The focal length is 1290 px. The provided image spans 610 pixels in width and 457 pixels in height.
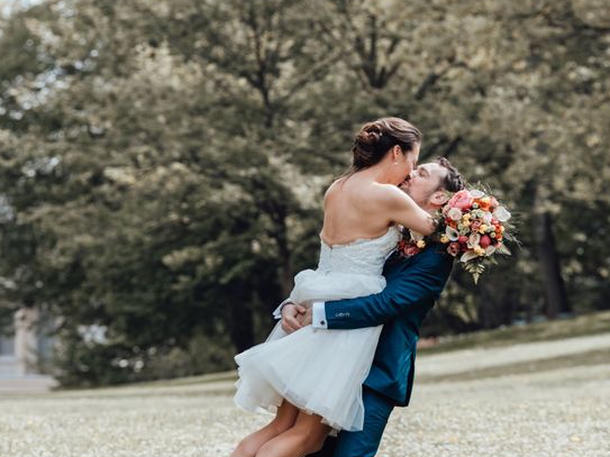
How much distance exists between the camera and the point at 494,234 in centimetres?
606

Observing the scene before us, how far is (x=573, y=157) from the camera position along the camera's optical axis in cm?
2808

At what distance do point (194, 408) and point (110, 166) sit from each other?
1323cm

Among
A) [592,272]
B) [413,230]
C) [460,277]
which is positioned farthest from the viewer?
[592,272]

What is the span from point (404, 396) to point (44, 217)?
25615 mm

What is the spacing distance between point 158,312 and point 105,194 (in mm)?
4421

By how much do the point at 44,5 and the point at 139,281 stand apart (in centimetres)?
851

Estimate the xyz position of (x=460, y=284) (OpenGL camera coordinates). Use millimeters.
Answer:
(4285, -1553, -35690)

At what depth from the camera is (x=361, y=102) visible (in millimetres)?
27666

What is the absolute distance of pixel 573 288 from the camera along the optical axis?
48637 millimetres

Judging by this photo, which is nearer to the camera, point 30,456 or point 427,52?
point 30,456

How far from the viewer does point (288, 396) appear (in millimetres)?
6048

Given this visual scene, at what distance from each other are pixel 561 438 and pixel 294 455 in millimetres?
6080

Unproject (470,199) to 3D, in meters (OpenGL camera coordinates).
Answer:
(0.77, 0.14, -6.04)

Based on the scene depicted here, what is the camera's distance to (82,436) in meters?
12.5

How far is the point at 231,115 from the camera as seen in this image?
2743cm

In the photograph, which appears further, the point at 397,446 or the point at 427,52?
the point at 427,52

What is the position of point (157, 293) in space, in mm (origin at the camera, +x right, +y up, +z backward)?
(-3824, -1694, -33780)

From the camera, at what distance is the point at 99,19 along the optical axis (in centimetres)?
2862

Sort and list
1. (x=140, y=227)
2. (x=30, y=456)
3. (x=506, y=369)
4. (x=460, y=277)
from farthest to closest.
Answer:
(x=460, y=277), (x=140, y=227), (x=506, y=369), (x=30, y=456)

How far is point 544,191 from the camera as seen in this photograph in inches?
1299

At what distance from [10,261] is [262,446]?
32.5 metres
